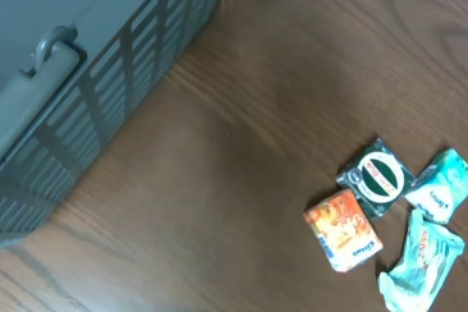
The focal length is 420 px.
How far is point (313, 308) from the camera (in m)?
0.447
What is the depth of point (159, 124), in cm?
44.5
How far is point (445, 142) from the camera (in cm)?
49.5
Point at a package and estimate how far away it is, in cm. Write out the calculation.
Position in the image: (411, 284)
Opposite edges: (391, 310), (440, 227)
Size in the image = √((440 - 391)² + (310 - 227)²) = 96 px
Actual size ≈ 10.7 cm
Distance = focal length × actual size / size in the image = 420 × 10.7 / 96 = 46.8 cm
